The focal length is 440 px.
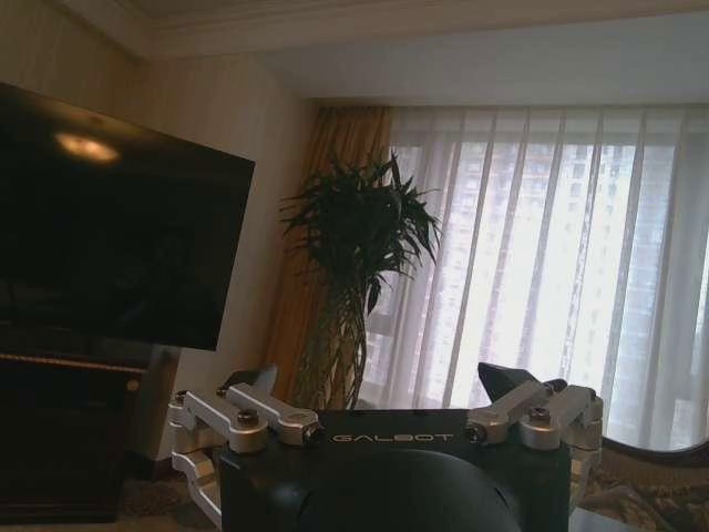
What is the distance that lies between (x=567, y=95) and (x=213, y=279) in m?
1.993

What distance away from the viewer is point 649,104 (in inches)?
86.87

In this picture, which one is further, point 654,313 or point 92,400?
point 654,313

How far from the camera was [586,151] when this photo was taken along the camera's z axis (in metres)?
2.378

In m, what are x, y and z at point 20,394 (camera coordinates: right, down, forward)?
(-1.261, 0.464, 1.633)

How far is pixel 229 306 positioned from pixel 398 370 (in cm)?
105.5

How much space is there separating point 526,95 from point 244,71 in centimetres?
149.5

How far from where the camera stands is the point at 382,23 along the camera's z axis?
1957 millimetres

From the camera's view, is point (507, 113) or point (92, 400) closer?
point (92, 400)

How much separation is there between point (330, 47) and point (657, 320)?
6.842 feet

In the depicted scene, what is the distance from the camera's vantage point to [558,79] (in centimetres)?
206.9

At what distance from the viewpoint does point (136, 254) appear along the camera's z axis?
6.247 feet

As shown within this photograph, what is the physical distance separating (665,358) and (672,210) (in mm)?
743

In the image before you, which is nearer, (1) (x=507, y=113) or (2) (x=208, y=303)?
(2) (x=208, y=303)

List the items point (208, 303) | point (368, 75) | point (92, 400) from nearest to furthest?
point (92, 400) < point (208, 303) < point (368, 75)

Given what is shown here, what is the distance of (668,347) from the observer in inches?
82.56

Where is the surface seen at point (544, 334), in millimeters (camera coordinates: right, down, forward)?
(1006, 336, 2313)

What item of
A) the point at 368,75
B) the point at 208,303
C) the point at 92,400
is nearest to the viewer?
the point at 92,400

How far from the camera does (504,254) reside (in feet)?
8.069

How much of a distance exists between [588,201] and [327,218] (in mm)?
1434

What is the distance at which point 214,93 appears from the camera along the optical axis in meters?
2.334

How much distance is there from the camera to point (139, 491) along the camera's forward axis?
6.651ft

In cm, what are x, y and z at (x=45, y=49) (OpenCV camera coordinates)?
(-156.7, -112.3, 220.1)
